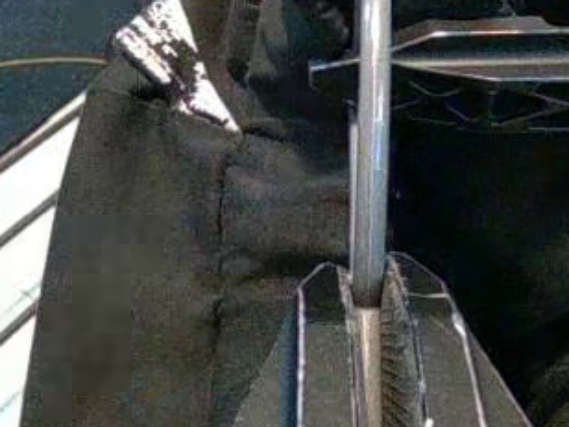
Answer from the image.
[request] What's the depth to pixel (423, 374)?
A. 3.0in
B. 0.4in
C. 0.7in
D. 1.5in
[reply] A
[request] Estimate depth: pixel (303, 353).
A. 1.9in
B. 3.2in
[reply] B
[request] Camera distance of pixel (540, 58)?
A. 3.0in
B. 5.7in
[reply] B
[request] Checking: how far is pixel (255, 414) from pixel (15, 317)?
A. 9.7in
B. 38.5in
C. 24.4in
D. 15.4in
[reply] B
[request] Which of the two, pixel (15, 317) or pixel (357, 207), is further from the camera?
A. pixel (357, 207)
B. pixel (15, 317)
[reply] B
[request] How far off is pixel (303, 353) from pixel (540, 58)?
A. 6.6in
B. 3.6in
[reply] B
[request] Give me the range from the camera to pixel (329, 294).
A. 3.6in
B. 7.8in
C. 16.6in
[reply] A
